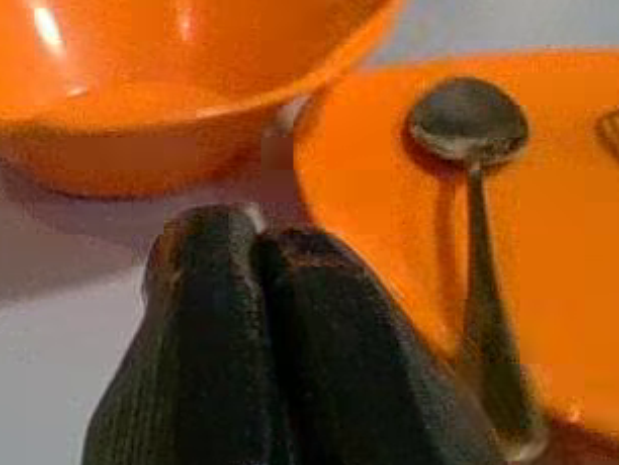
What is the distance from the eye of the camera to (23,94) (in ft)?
1.03

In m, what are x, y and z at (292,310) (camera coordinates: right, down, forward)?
(-0.002, 0.007, 0.076)

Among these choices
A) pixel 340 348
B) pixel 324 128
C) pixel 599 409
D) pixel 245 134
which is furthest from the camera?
pixel 324 128

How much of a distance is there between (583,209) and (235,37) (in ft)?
0.49

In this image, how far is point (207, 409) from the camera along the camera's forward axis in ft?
0.20

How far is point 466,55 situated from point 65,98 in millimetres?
167

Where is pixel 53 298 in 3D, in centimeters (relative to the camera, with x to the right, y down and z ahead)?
(-7.5, 1.9, 23.1)

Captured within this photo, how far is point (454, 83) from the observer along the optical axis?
0.32m

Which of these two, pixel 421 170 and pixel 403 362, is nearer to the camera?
pixel 403 362

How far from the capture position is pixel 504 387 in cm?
20.0

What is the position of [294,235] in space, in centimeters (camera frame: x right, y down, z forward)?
(-0.2, 0.0, 8.9)

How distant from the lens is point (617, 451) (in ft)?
0.64

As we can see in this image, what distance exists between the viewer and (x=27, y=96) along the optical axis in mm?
315

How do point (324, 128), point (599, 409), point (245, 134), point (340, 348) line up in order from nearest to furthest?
1. point (340, 348)
2. point (599, 409)
3. point (245, 134)
4. point (324, 128)

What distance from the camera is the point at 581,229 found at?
26.6 cm

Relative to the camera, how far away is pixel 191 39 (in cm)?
34.2

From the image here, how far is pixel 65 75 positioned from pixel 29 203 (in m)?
0.08

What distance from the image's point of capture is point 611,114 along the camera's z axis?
31.4 cm

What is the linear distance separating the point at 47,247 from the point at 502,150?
15.8 centimetres

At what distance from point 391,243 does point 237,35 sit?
0.13 m

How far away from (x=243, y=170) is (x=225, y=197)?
0.049ft

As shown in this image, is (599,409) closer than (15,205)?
Yes

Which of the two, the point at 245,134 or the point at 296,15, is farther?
the point at 296,15
